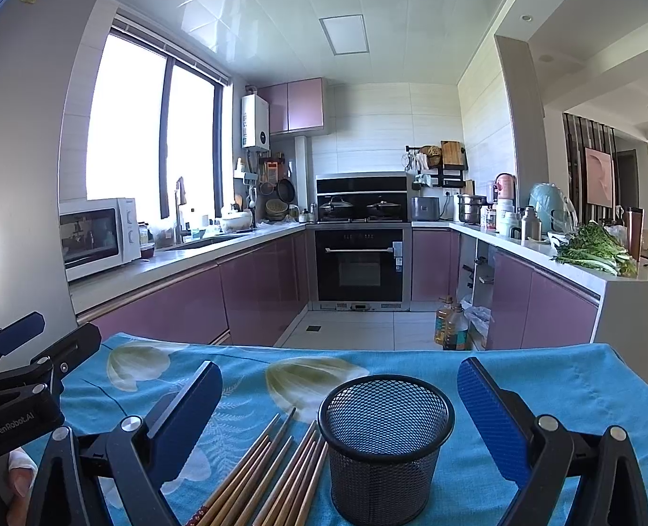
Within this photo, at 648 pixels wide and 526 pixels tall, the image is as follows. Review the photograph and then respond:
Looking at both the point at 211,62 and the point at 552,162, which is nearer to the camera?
the point at 211,62

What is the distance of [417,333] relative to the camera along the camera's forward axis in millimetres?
2065

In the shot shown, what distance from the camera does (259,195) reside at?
2.762m

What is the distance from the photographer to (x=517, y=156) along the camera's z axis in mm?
1446

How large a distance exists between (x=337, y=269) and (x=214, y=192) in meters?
1.296

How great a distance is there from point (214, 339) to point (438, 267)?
6.267 feet

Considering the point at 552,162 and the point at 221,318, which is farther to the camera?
the point at 552,162

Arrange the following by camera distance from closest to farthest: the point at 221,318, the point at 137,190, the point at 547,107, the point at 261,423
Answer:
the point at 261,423
the point at 221,318
the point at 137,190
the point at 547,107

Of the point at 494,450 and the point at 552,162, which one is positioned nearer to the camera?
the point at 494,450

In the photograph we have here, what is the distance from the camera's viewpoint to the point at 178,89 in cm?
170.0

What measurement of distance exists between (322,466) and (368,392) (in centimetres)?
9.9

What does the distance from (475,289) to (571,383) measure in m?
1.520

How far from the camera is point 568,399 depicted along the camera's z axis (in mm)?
232

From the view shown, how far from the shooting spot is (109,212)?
2.614 feet

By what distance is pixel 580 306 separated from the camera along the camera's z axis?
1.730 feet

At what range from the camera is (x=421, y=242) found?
2345 millimetres

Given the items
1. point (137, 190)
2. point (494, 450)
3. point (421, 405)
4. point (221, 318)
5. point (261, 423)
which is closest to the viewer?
point (494, 450)

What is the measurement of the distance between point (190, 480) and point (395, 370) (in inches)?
11.09

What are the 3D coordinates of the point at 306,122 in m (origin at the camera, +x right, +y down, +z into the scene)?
(-0.183, -1.386, 2.623)

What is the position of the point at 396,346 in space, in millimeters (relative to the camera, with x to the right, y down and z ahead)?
(502, 575, 1907)

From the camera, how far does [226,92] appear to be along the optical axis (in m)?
2.220

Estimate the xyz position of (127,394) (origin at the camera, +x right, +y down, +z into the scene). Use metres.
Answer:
(-0.283, 0.179, 0.311)

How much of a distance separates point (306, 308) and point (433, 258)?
1.219 metres
